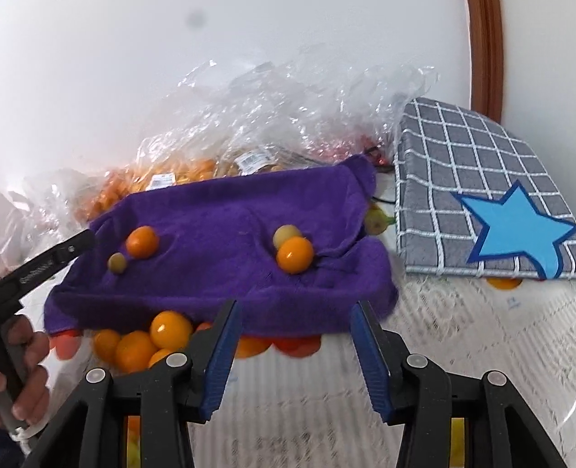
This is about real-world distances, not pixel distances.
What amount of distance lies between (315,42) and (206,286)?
0.44 metres

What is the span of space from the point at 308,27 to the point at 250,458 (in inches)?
22.55

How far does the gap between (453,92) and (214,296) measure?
0.59 meters

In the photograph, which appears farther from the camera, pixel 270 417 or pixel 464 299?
pixel 464 299

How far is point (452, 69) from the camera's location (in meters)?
0.43

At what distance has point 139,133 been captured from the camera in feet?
1.43

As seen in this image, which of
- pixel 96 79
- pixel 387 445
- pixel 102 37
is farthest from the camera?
pixel 96 79

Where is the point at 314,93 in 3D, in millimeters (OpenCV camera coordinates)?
(35, -193, 350)

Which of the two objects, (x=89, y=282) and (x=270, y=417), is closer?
(x=270, y=417)

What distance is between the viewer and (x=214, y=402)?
0.224ft

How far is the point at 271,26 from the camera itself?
1.283 feet

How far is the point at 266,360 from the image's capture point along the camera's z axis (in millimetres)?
195

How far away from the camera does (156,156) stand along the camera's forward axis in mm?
439

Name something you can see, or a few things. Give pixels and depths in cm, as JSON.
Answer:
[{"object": "table", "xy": [495, 362], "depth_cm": 15.0}, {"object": "grey checked cloth", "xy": [472, 162], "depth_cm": 30.4}, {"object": "blue star", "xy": [517, 230], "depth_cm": 21.9}]

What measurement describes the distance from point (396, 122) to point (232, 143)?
24.5 cm

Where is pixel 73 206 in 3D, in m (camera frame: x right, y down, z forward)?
(-0.364, -0.046, 0.370)

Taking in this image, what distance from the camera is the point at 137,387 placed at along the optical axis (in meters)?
0.06

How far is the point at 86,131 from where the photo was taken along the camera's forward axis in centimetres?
45.5
